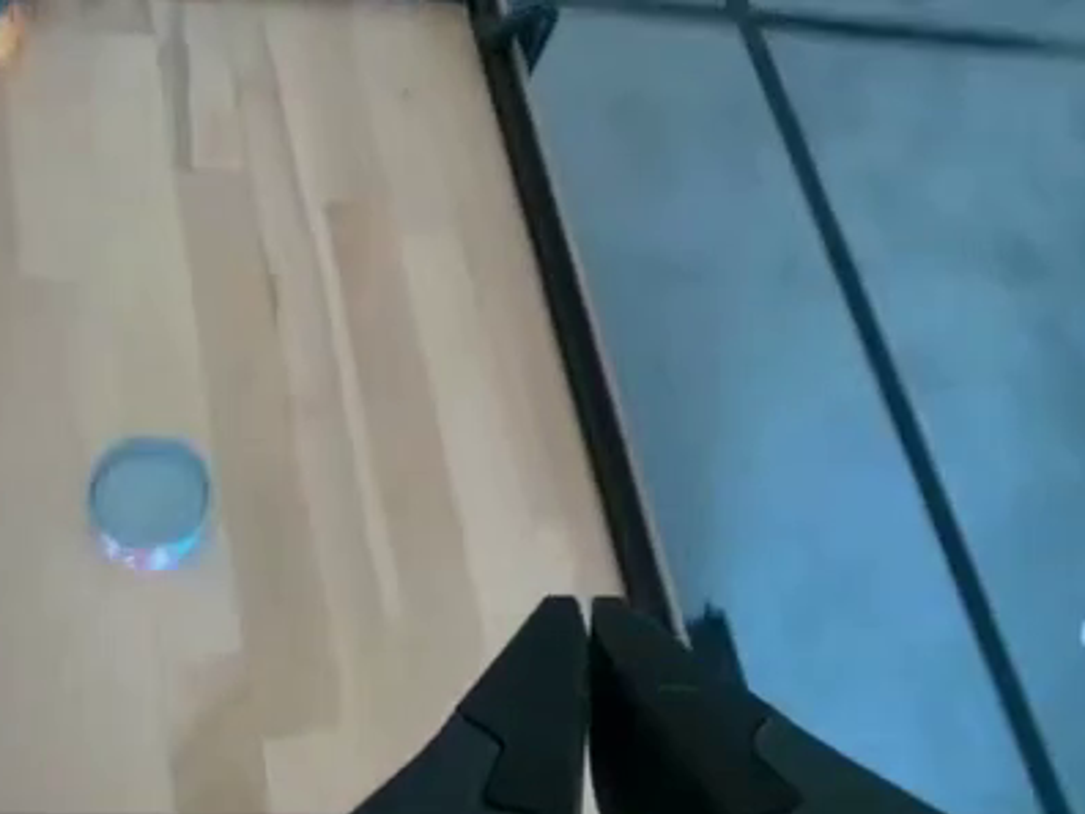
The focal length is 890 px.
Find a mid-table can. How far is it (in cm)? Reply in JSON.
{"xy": [146, 497], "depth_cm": 47.9}
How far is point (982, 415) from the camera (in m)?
2.01
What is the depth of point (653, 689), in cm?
7.9
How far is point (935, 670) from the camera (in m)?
1.73
